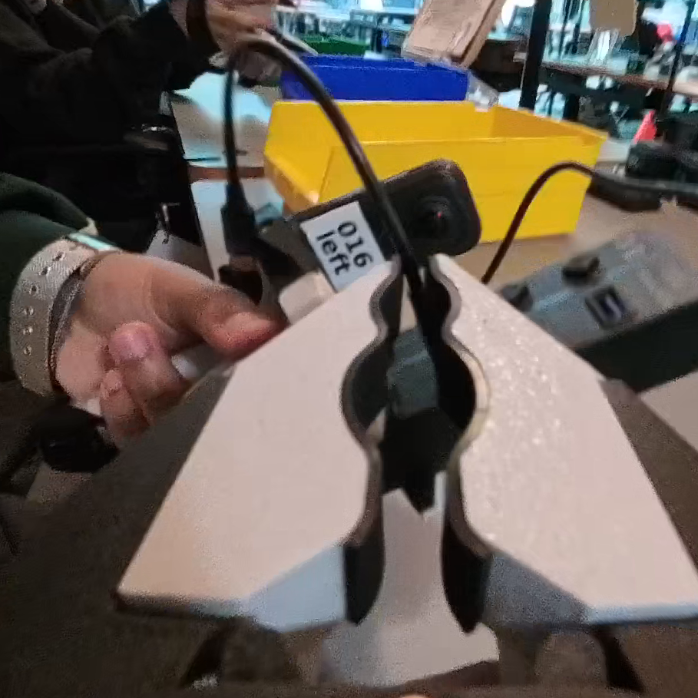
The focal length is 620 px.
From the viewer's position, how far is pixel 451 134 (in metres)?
0.730

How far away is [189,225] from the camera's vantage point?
0.832 meters

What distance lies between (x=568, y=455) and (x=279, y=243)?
149 mm

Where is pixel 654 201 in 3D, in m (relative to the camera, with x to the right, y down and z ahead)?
(0.375, -0.183, 0.702)

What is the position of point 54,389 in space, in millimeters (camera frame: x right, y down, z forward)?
(-121, 15, 278)

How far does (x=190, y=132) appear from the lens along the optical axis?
0.943 m

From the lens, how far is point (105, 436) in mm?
242

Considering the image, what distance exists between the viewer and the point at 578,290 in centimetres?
14.9

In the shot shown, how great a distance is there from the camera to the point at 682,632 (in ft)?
0.197

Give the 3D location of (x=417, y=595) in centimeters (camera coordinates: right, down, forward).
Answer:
(2.9, 9.5, 24.9)

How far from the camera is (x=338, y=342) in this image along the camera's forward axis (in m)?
0.103

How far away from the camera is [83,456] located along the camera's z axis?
0.790 ft

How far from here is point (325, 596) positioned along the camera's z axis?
7.2 centimetres
